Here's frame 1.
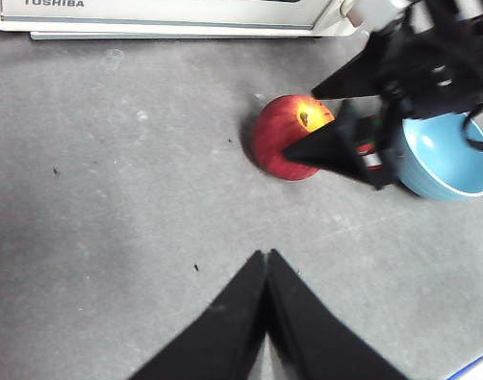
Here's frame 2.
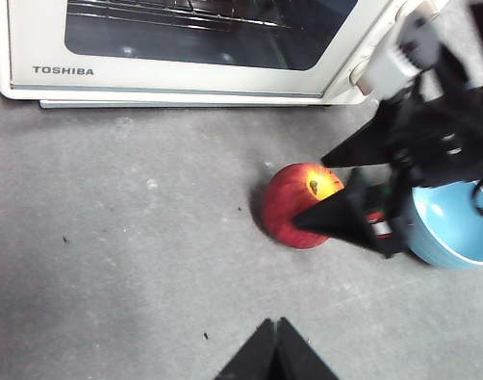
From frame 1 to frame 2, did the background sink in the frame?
Yes
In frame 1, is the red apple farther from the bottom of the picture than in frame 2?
Yes
